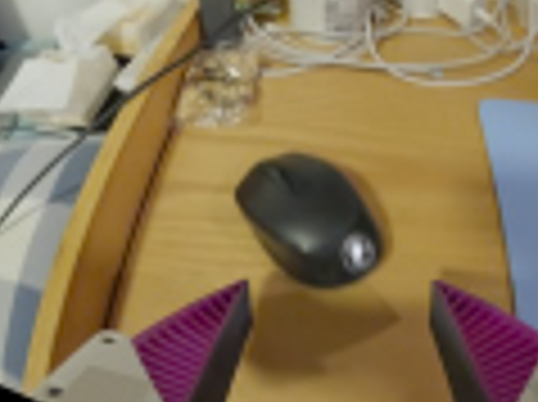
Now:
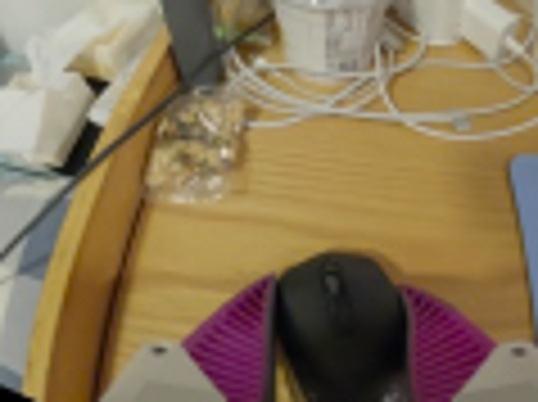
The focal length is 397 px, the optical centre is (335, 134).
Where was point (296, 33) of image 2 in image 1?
[301, 1]
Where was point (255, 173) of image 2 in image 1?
[267, 108]
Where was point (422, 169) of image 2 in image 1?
[403, 106]
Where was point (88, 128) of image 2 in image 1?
[114, 93]
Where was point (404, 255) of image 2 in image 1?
[388, 167]
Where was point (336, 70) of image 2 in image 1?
[334, 31]
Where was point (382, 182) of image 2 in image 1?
[370, 114]
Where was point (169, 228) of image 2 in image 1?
[194, 148]
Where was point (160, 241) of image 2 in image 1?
[186, 160]
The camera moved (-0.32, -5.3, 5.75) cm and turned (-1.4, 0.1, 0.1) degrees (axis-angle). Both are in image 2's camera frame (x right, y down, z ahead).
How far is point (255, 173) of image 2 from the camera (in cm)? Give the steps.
In image 1: (267, 108)
Lens distortion: small
Corrected for the turn = (267, 108) rotated by (1.4, -0.1, -0.1) degrees = (266, 98)
Parallax in y = 98 - 173 = -75 px
Pixels from centre = 98 - 134 = -36 px
Depth = (focal length · move down - pixels from centre · move ahead) / parallax = (397 · (-5.3) - (-36) · 5.75) / (-75) = (-2104.1 - (-207)) / (-75) = -1897.1 / (-75) = 25.3 cm
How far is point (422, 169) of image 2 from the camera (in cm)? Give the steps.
In image 1: (403, 106)
Lens distortion: small
Corrected for the turn = (403, 106) rotated by (1.4, -0.1, -0.1) degrees = (402, 96)
Parallax in y = 96 - 169 = -73 px
Pixels from centre = 96 - 134 = -38 px
Depth = (focal length · move down - pixels from centre · move ahead) / parallax = (397 · (-5.3) - (-38) · 5.75) / (-73) = (-2104.1 - (-218.5)) / (-73) = -1885.6 / (-73) = 25.8 cm
